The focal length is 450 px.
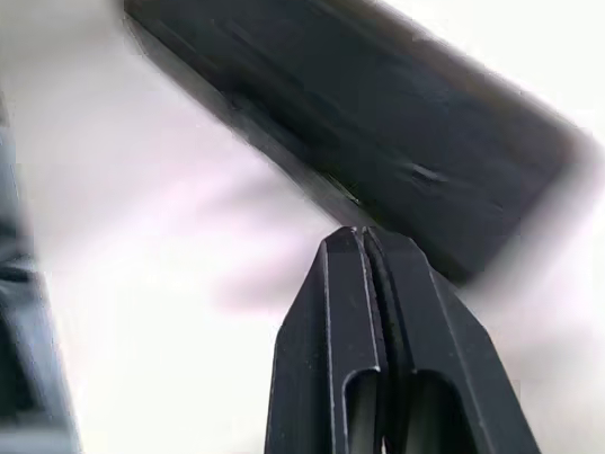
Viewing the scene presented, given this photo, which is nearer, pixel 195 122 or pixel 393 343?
pixel 393 343

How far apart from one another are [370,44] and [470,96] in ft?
0.127

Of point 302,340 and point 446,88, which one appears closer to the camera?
point 302,340

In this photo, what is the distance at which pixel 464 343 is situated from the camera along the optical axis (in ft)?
0.205

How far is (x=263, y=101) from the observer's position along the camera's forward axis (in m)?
0.151

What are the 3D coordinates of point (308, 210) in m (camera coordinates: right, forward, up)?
(0.002, 0.167, 0.006)

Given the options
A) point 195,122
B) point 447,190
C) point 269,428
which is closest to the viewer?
point 269,428

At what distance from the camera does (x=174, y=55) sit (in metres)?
0.165

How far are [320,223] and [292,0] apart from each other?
8.4 centimetres

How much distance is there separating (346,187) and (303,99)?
36 millimetres

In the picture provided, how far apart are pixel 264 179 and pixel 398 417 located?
124 millimetres

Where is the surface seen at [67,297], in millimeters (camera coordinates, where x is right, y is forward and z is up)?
(-91, 172, -28)

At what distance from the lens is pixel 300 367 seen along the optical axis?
61 mm

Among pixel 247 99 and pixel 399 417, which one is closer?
pixel 399 417

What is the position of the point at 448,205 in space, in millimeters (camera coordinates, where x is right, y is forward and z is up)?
(41, 126, 6)

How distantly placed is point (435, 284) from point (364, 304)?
1.3 centimetres

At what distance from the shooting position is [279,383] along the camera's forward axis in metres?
0.060

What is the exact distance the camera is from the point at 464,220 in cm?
12.5

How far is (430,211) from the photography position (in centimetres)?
12.5

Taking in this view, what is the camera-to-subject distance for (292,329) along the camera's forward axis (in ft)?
0.221

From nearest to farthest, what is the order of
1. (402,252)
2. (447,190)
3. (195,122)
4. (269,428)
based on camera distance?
(269,428) → (402,252) → (447,190) → (195,122)

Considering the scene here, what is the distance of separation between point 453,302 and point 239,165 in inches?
4.89

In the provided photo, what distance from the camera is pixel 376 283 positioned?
0.072 meters
